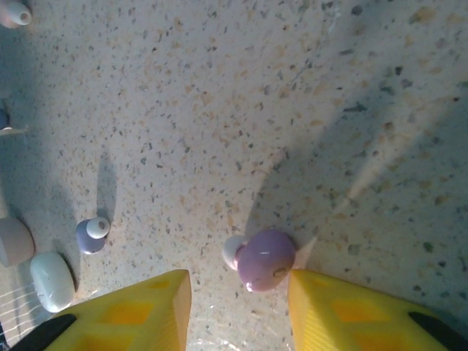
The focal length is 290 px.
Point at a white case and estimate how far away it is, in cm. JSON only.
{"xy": [53, 280], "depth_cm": 21.7}
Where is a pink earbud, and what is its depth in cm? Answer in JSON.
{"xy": [14, 13], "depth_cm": 17.5}
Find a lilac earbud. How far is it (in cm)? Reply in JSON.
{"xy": [91, 236], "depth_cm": 16.6}
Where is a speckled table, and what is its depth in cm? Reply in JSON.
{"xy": [292, 110], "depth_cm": 8.3}
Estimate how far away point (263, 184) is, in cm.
9.5
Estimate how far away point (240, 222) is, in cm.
10.4
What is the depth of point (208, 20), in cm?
9.5
